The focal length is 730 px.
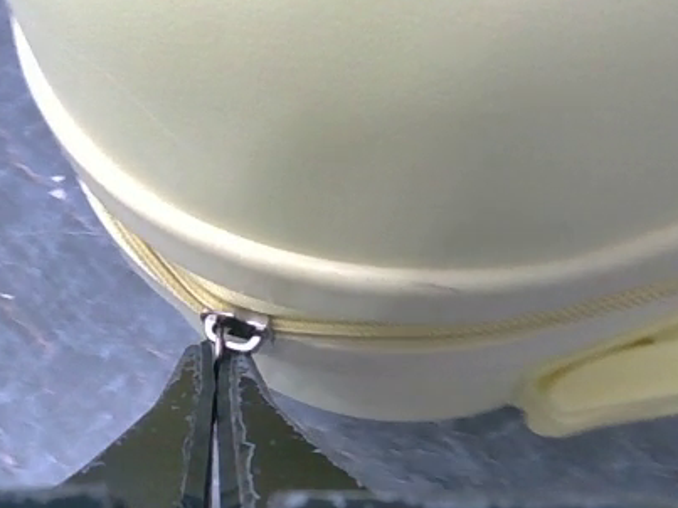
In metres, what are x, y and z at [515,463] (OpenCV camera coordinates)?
(0.056, 0.068, 0.245)

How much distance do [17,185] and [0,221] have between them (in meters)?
0.02

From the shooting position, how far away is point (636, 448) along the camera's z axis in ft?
0.81

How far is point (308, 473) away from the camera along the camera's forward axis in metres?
0.08

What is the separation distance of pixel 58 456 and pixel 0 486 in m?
0.02

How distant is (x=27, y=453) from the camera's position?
245 mm

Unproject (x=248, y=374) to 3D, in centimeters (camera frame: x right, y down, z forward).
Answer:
(-1.5, 2.0, 12.1)

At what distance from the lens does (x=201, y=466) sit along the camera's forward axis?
8.3 centimetres

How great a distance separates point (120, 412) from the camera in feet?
0.83

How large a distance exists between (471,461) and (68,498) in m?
0.23

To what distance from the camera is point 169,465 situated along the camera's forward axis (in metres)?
0.08

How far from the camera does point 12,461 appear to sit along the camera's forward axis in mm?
244

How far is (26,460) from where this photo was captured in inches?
9.60

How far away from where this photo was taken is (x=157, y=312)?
10.62 inches

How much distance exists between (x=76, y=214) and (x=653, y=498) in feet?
0.76

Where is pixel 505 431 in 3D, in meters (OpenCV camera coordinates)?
(0.054, 0.059, 0.250)
